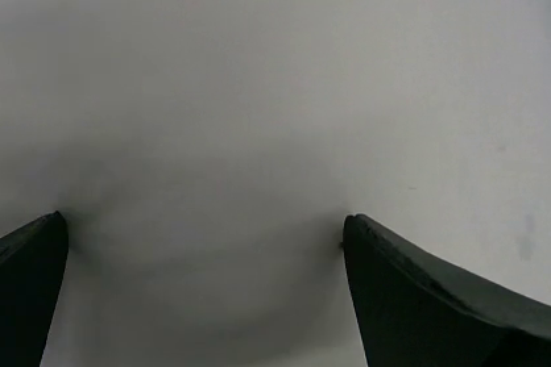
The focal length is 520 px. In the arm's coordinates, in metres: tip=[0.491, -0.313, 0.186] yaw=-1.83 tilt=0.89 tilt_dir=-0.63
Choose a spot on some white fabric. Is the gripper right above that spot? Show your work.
White fabric: at (207, 51)
Going straight down, the gripper lands at: (199, 220)
Offset right in the image ≈ 0.004 m
Offset up in the image ≈ 0.050 m
Image right, in the arm's axes = (cos(yaw), sin(yaw)) = (cos(-1.83), sin(-1.83)) = (-0.256, -0.967)
Image up, in the arm's axes = (-sin(yaw), cos(yaw)) = (0.967, -0.256)
Move = offset right × image right + offset up × image up = 0.004 × (-0.256, -0.967) + 0.050 × (0.967, -0.256) = (0.047, -0.017) m
New position = tip + move = (0.491, -0.313) + (0.047, -0.017) = (0.538, -0.330) m
Length of the move = √(0.047² + (-0.017)²) = 0.050 m
Lined up (within 0.02 m)? 0.050 ≥ 0.02, so no
